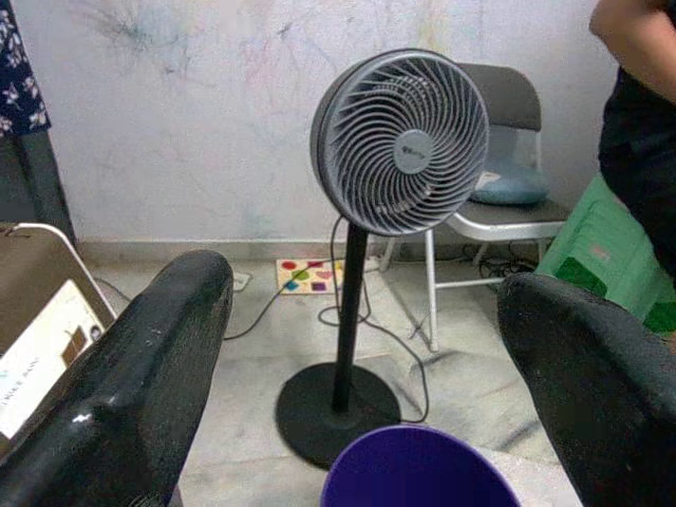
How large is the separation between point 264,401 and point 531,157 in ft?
3.486

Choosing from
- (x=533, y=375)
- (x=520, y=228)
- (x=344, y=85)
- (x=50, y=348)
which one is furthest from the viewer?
(x=520, y=228)

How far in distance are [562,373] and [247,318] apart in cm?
116.1

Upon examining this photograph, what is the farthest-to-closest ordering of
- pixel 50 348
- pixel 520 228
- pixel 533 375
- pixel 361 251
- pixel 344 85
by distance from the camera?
1. pixel 520 228
2. pixel 361 251
3. pixel 344 85
4. pixel 50 348
5. pixel 533 375

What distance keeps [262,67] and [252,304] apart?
2.162ft

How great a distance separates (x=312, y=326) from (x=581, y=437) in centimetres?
114.2

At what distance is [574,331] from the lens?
7.4cm

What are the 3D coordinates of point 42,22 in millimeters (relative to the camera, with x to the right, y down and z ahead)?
(-702, -540, 1015)

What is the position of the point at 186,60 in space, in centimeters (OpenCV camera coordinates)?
(-40.1, -49.7, 111.7)

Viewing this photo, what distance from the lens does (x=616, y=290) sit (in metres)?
0.924

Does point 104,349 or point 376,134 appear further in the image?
point 376,134

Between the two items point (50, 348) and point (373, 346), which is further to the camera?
point (373, 346)

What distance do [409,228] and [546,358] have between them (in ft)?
1.836

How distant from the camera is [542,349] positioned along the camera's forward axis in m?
0.085

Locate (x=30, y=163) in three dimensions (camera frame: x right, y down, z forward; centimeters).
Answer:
(-76.3, -21.7, 105.5)

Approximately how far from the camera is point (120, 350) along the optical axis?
6.1cm

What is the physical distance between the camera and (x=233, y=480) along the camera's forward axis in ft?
2.704

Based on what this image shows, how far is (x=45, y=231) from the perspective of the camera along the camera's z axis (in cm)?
28.0

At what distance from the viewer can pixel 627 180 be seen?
85.8 centimetres

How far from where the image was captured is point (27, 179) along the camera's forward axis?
104.3 centimetres

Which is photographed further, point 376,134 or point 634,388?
point 376,134

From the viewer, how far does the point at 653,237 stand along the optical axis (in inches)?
33.03

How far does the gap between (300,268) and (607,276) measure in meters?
0.857
